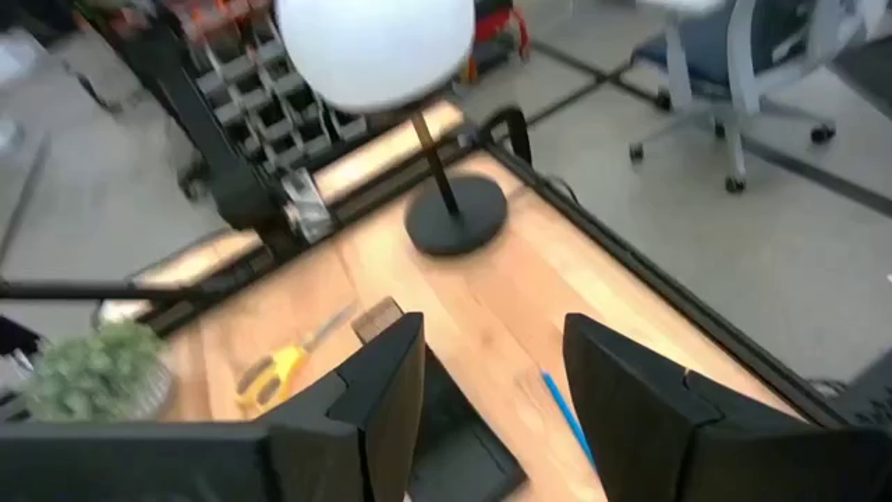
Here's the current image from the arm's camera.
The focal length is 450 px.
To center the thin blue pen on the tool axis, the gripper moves 3.8in to the right and 9.5in down.
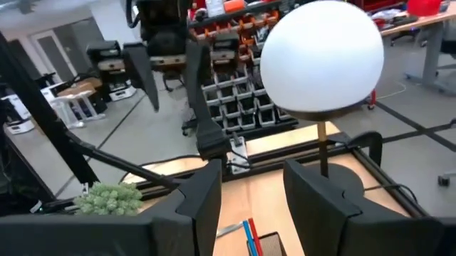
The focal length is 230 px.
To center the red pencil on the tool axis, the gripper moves 1.3in to the right and 9.6in down.
